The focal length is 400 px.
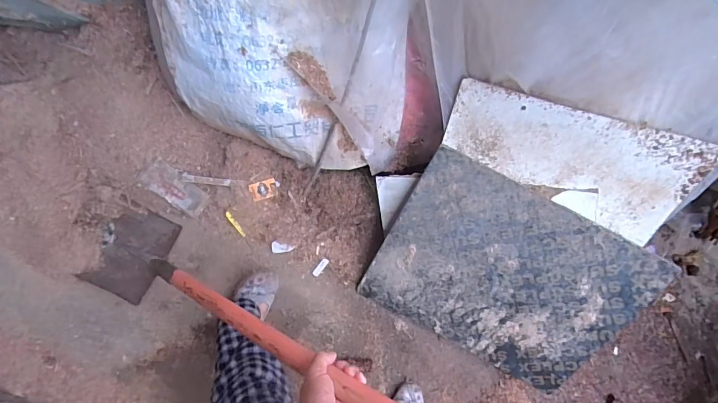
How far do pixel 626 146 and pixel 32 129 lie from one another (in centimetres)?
132.6

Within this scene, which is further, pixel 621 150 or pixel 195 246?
pixel 195 246

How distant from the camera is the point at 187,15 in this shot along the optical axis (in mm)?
692

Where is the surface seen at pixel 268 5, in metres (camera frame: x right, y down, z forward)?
(-0.153, -0.331, 0.680)

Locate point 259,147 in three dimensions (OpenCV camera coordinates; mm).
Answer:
(-250, -137, 1012)

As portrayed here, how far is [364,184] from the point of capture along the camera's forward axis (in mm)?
1090

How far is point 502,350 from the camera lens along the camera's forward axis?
3.513 feet

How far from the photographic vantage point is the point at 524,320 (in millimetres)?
1023

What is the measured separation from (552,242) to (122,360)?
106.7 centimetres

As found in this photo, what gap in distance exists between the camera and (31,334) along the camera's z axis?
3.097 feet

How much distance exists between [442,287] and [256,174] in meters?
0.560

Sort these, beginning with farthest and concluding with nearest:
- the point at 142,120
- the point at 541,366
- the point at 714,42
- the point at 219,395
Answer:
1. the point at 541,366
2. the point at 142,120
3. the point at 219,395
4. the point at 714,42

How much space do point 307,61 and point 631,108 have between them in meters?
0.607

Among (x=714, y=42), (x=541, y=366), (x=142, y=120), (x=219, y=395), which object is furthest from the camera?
(x=541, y=366)

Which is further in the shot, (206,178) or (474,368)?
(474,368)

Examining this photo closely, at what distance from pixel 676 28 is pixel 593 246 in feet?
1.580

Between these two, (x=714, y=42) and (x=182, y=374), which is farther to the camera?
(x=182, y=374)

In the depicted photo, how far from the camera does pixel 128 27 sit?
87.1 centimetres

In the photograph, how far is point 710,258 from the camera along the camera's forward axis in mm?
1302

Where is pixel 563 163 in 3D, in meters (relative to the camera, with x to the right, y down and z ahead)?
(0.432, -0.081, 0.853)

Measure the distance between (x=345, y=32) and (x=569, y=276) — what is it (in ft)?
2.449

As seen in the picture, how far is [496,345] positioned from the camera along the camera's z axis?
106.9 centimetres

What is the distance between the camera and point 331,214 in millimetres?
1089
